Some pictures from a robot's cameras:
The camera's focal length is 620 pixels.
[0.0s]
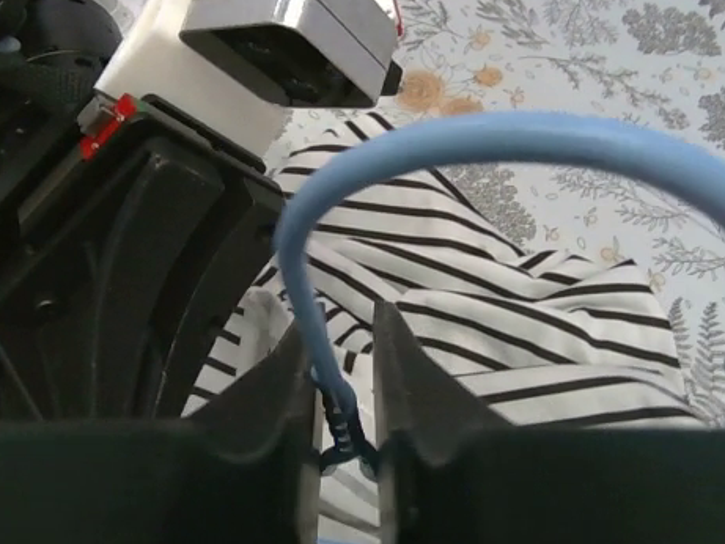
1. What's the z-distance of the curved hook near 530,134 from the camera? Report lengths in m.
0.06
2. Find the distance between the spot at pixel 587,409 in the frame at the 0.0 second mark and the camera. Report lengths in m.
0.33
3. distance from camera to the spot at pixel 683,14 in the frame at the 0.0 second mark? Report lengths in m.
0.47
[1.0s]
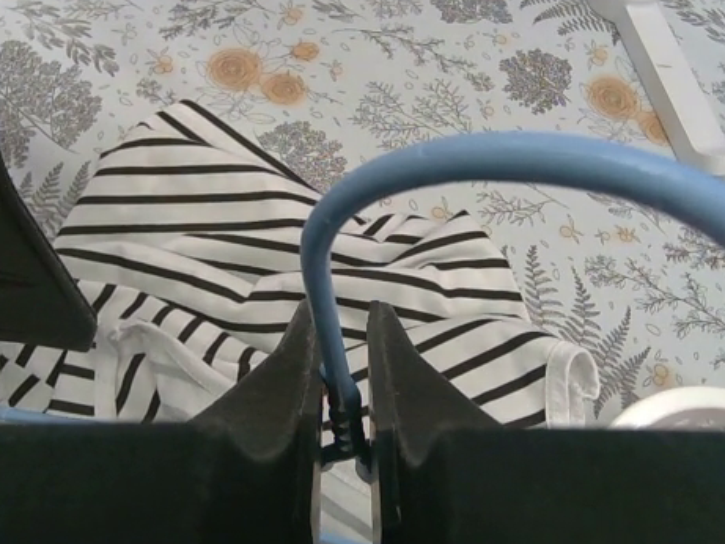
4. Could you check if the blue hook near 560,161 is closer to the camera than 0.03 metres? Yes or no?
no
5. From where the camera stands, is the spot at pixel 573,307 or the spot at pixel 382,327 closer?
spot at pixel 382,327
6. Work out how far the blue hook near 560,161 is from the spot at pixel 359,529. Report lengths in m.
0.29
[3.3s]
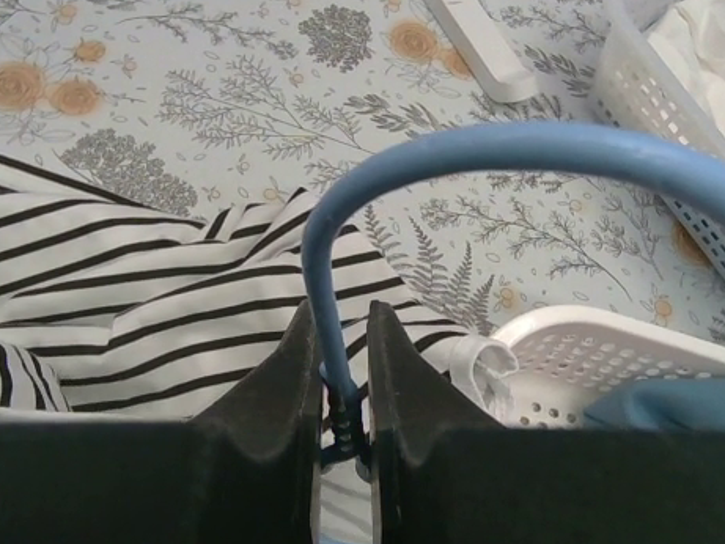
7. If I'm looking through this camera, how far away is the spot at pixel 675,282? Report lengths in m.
0.45
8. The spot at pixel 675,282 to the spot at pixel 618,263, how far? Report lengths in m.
0.04
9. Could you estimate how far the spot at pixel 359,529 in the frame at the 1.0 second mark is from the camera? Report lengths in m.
0.32
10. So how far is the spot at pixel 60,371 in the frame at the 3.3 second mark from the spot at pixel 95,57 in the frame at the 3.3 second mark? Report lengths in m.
0.23
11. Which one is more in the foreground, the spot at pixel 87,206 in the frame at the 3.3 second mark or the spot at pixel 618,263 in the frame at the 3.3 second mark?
spot at pixel 87,206 in the frame at the 3.3 second mark
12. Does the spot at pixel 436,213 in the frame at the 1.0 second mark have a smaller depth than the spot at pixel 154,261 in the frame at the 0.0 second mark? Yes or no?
no
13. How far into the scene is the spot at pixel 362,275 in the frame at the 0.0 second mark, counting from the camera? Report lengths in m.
0.37
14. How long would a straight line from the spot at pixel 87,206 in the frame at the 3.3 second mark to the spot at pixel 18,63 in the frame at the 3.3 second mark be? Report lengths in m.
0.14
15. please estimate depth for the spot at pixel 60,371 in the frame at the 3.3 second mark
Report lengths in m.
0.32
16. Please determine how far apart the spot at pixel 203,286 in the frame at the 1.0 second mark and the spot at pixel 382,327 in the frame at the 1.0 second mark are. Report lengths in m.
0.25
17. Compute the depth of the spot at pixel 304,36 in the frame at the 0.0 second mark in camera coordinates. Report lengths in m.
0.14
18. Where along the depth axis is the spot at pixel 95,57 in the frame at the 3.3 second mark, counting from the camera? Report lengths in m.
0.42
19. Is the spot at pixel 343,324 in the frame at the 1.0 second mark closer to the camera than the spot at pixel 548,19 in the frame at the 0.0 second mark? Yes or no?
yes
